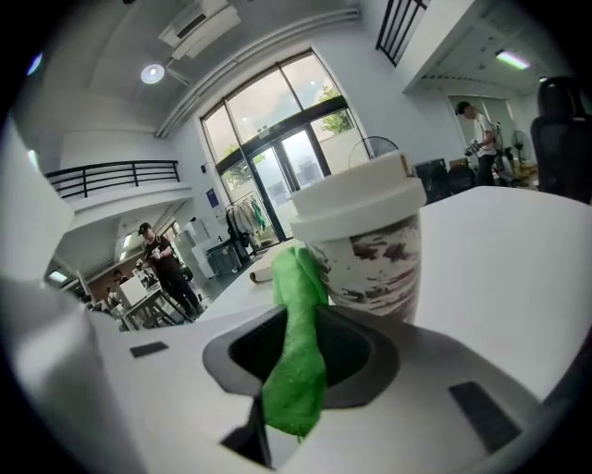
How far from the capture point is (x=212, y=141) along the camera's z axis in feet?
10.210

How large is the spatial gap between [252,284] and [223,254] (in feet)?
10.799

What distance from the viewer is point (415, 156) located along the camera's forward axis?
2.108 meters

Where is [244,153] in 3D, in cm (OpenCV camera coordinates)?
(-140.3, -203.0, 300.5)

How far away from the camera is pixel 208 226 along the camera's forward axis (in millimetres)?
3585

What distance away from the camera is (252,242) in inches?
151.47

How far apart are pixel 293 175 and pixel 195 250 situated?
132.01 inches

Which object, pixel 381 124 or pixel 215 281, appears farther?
pixel 215 281

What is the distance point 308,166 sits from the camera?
9.583ft

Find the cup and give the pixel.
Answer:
(362,243)

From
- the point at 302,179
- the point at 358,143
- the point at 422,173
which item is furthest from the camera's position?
the point at 302,179

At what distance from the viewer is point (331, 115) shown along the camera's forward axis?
244.2 centimetres

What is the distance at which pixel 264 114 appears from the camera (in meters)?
2.665

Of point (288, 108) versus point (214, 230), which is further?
point (214, 230)

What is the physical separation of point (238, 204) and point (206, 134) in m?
2.456

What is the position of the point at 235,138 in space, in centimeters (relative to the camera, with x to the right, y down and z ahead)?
(-171.0, -251.0, 297.5)

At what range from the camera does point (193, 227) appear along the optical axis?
10.907ft

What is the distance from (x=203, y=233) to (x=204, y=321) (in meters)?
4.166
